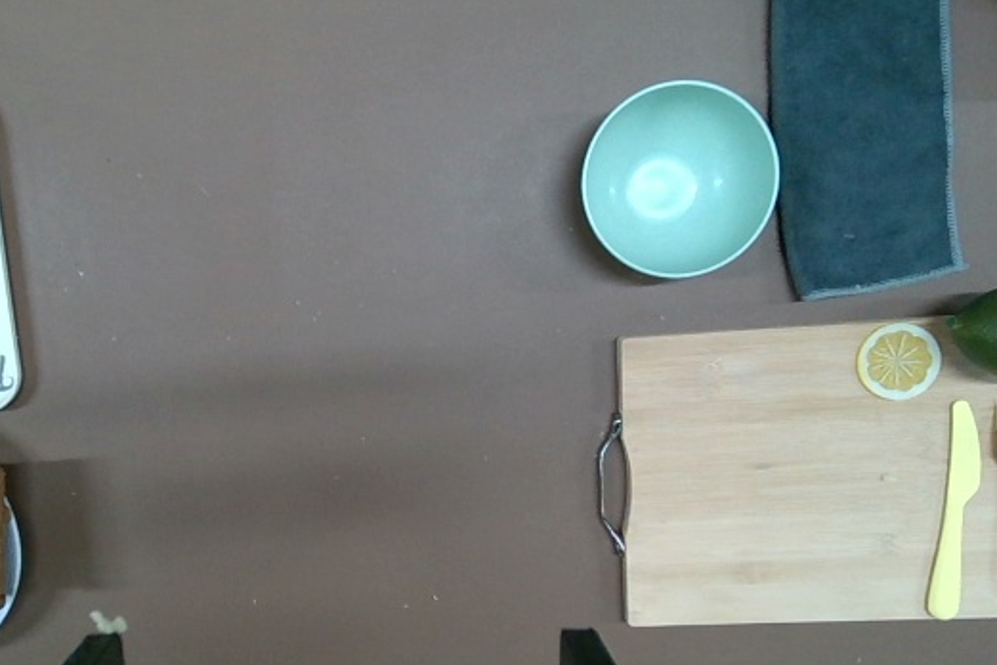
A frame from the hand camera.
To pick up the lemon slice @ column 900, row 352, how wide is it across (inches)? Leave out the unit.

2.4

